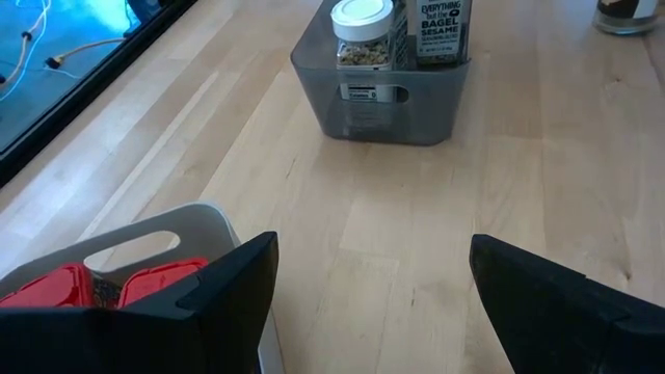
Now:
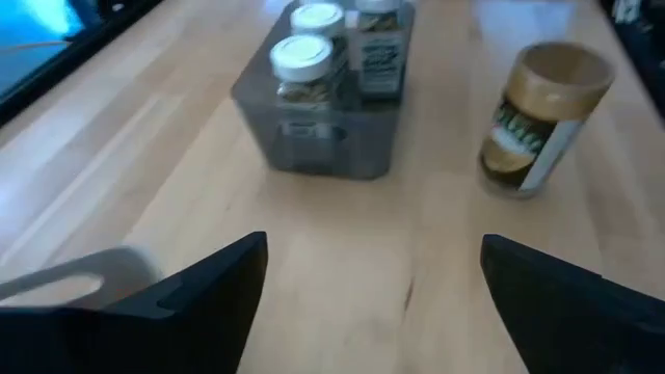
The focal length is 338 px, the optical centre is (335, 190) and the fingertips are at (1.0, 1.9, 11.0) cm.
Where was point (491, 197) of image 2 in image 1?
[567, 159]
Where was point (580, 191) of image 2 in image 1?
out of view
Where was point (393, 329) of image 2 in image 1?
[461, 293]
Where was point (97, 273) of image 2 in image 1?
[172, 232]
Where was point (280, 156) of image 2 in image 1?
[337, 123]
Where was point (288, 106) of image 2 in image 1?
[347, 68]
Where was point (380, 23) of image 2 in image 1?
out of view
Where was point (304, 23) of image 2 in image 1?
out of view
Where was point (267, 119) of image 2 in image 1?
[326, 84]
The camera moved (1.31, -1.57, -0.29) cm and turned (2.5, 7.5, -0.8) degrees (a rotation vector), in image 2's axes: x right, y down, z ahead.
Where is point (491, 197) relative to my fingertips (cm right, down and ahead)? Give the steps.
In image 1: (567, 159)
Lens distortion: small
Corrected for the turn = (567, 159) rotated by (-2.5, -7.5, 0.8) degrees = (507, 178)
Shift in y = 178 - 197 = -19 px
Pixels from centre = 178 - 190 = -12 px
Depth = (focal length * move down - pixels from centre * move ahead) / shift = (338 * (-1.57) - (-12) * (-0.29)) / (-19) = (-530.66 - 3.48) / (-19) = -534.14 / (-19) = 28.1 cm
Right of the camera = (x - centre x) * depth / focal length = (491 - 335) * 28.1 / 338 = 13.0 cm
Down from the camera = (y - centre y) * depth / focal length = (197 - 190) * 28.1 / 338 = 0.6 cm
Offset = (right, down, depth) - fingertips = (13.0, 0.6, 28.1) - (1.0, 1.9, 11.0) = (12.0, -1.3, 17.1) cm
Would the fingertips close on that exact spot? no
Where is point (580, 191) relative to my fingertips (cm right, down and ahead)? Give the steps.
In image 1: out of view, so can't triangulate
Depth ~ 28.7 cm
Right of the camera ~ 21.1 cm
Down from the camera ~ 0.1 cm
Offset = (right, down, depth) - fingertips = (21.1, 0.1, 28.7) - (1.0, 1.9, 11.0) = (20.1, -1.8, 17.7) cm
Would the fingertips close on that exact spot? no
